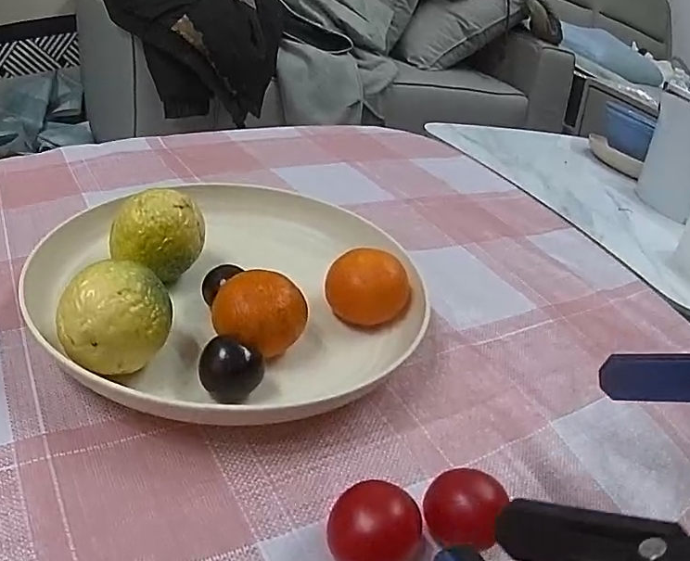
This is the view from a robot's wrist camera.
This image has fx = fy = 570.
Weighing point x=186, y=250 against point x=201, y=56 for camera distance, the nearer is point x=186, y=250.
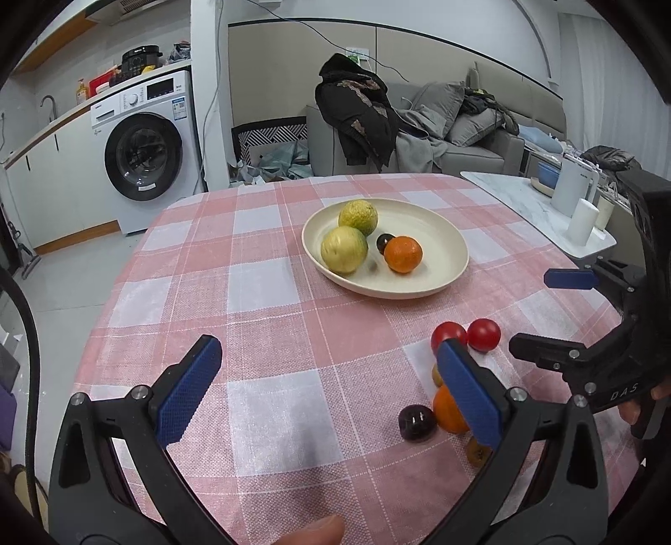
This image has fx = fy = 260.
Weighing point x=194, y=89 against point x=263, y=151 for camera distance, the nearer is point x=194, y=89.
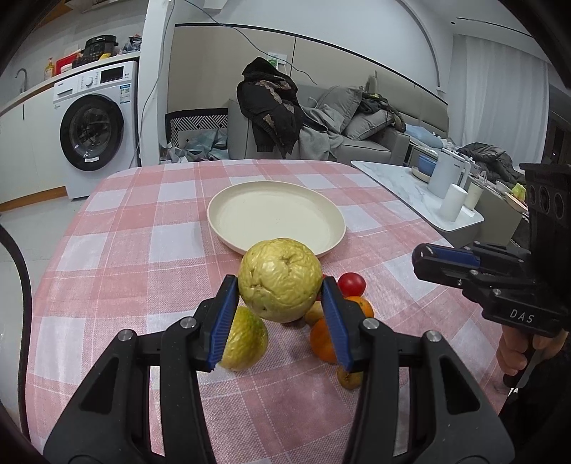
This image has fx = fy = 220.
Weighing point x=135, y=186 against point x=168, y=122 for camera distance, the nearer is point x=135, y=186.
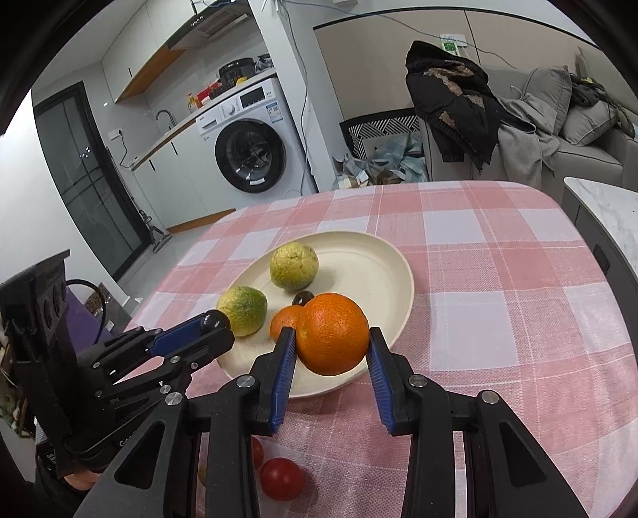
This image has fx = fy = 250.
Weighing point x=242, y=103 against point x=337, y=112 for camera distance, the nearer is point x=242, y=103.
